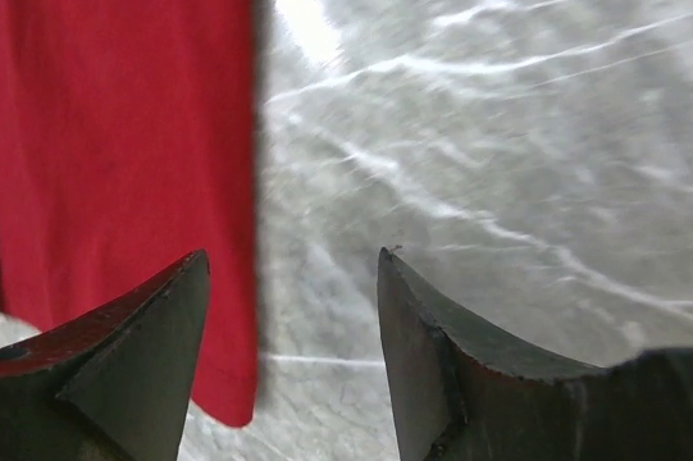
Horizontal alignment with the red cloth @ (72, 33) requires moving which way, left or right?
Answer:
Left.
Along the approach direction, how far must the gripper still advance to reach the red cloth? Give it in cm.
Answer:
Roughly 9.0 centimeters.
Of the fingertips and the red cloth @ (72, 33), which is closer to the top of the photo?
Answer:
The red cloth @ (72, 33).
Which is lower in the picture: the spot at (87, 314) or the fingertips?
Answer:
The spot at (87, 314).
